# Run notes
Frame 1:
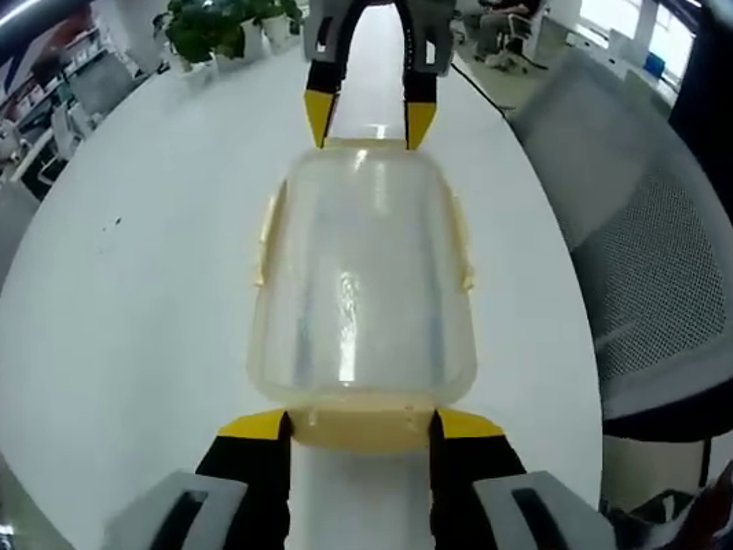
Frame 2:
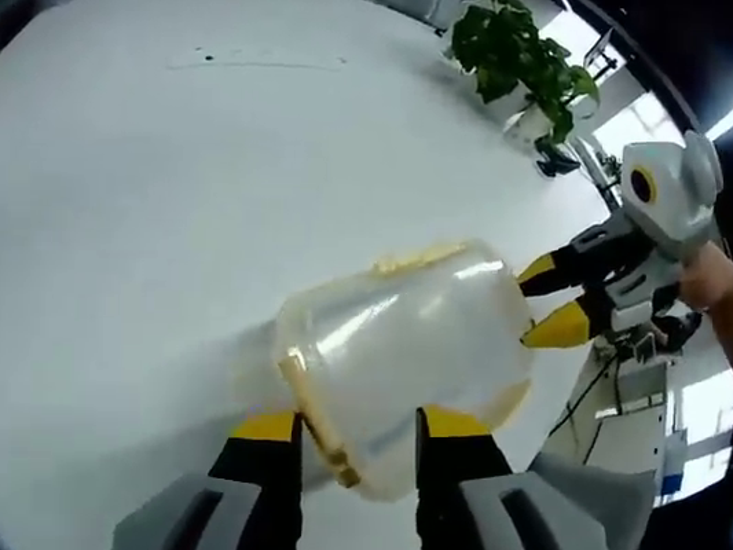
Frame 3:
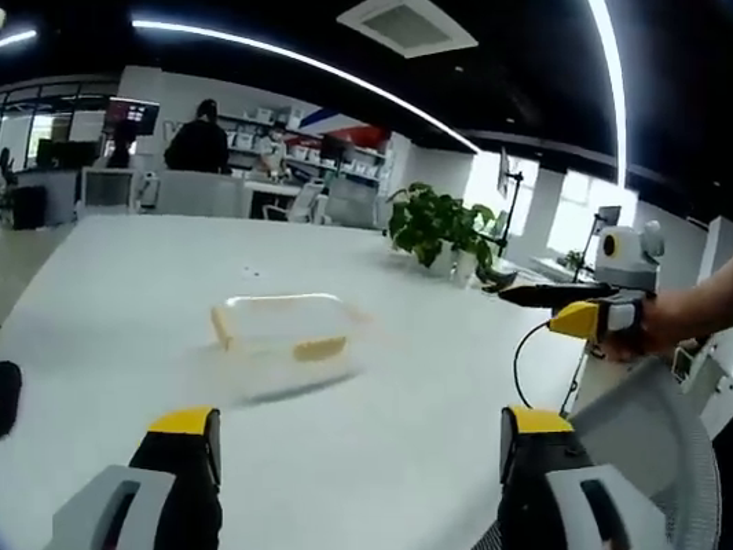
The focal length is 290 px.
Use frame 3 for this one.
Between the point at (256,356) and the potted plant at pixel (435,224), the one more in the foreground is the point at (256,356).
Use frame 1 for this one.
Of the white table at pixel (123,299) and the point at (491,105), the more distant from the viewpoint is the point at (491,105).
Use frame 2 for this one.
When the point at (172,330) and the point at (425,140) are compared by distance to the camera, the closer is the point at (172,330).
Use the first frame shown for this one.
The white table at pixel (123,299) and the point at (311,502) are 0.298 m apart.
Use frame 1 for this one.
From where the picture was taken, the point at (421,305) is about 0.192 m away.
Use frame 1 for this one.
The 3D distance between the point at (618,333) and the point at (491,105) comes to 0.398 m.
